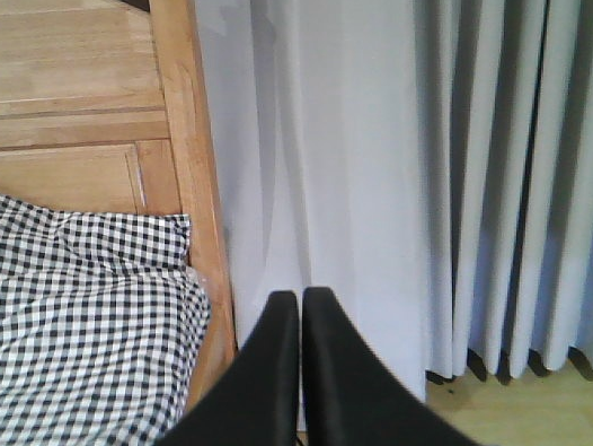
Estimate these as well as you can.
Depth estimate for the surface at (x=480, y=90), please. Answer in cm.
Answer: roughly 109.6 cm
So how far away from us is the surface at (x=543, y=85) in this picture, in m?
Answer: roughly 1.085 m
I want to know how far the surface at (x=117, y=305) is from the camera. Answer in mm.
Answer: roughly 846 mm
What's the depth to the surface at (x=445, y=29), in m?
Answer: roughly 1.040 m
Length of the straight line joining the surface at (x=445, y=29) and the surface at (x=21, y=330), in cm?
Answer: roughly 87.9 cm
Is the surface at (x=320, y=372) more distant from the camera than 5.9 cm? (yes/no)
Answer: yes
